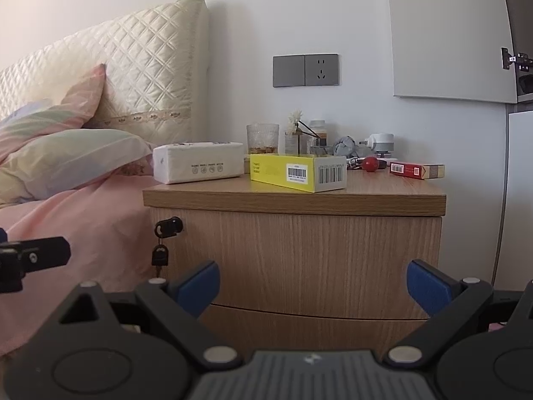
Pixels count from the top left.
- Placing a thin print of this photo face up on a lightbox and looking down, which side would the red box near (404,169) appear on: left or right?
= right
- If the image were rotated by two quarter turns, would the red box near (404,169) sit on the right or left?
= left
